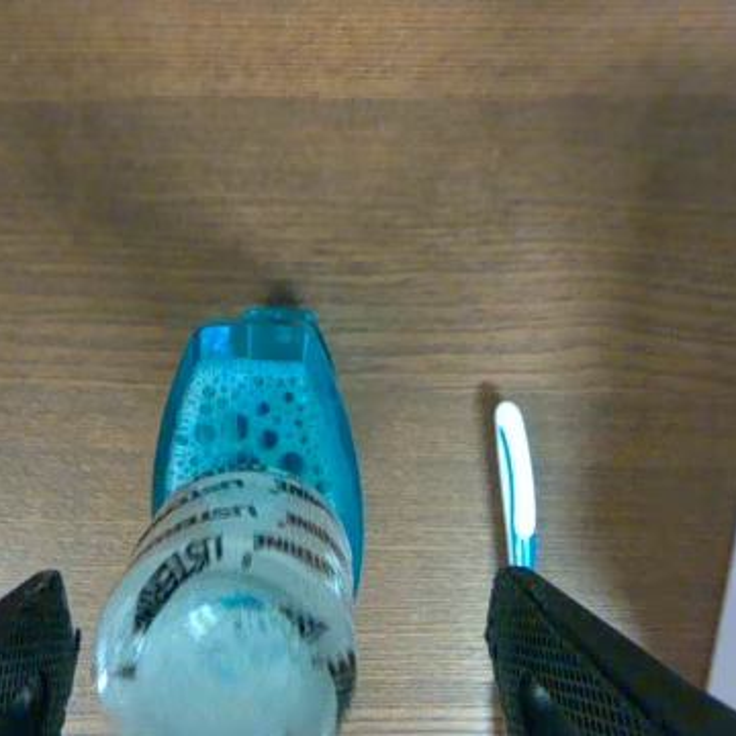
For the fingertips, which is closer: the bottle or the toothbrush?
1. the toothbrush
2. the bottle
2. the bottle
